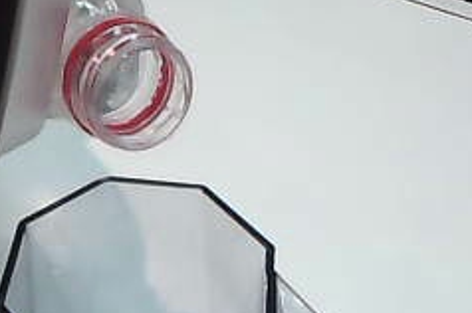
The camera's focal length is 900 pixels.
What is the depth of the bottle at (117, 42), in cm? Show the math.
Actual size ≈ 2.6 cm
Edges: (62, 80), (149, 21)
Size in pixels = √((149 - 62)² + (80 - 21)²) = 105 px
Distance from the camera = focal length · actual size / size in pixels = 900 · 2.6 / 105 = 22.3 cm
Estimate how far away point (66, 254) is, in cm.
29.0
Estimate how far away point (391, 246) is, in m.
0.39
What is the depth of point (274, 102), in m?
0.46
